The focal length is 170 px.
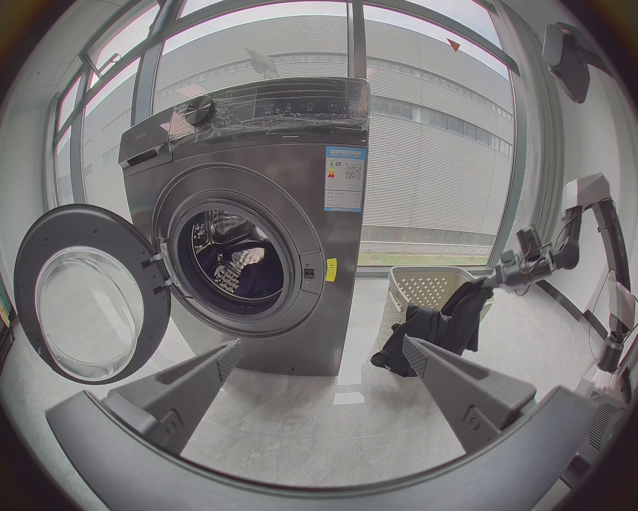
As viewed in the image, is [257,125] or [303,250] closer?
[257,125]

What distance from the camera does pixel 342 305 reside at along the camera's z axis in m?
0.394

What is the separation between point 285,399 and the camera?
48.1 centimetres

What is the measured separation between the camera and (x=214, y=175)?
0.277 m

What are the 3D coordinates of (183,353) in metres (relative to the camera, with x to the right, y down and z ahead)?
(-0.599, 0.438, 0.578)

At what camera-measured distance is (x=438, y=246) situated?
47.04 inches

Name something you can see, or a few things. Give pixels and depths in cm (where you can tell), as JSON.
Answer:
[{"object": "drum", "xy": [232, 260]}, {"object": "washing machine", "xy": [266, 199], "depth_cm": 29.8}]

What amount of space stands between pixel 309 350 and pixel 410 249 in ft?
3.520

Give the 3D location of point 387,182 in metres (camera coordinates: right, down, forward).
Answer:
(0.435, -0.459, 1.002)

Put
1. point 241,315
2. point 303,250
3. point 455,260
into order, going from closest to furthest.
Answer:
point 303,250, point 241,315, point 455,260

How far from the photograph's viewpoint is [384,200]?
1.052m

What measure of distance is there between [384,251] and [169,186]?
4.017 ft

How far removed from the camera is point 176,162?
0.841 feet

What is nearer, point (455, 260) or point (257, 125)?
point (257, 125)

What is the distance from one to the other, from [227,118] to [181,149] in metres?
0.117

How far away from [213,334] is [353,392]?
1.697 feet

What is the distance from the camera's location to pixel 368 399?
48.1 cm

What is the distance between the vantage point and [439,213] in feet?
3.539
